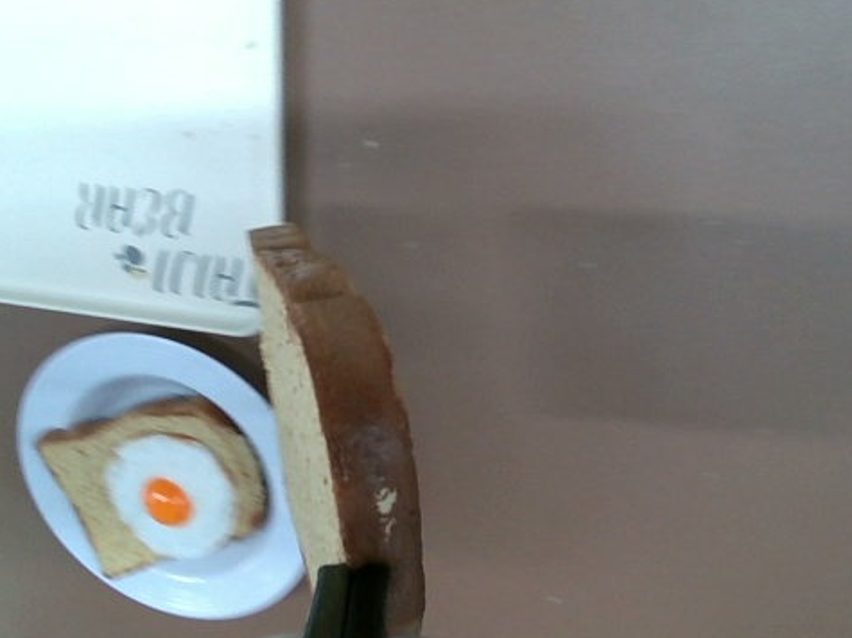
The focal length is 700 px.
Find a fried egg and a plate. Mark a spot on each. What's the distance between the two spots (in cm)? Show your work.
Fried egg: pixel (171, 490), depth ≈ 44.8 cm
Plate: pixel (106, 373), depth ≈ 45.1 cm
Offset in the image plane ≈ 8.7 cm
Depth offset = 45.1 − 44.8 = 0.3 cm
Total distance = √(offset in the image plane² + depth offset²) = √(8.7² + 0.3²) = 8.7 cm
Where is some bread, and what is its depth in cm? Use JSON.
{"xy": [343, 422], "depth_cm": 14.5}
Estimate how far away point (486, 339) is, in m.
0.404
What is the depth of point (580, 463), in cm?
41.8
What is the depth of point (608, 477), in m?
0.416
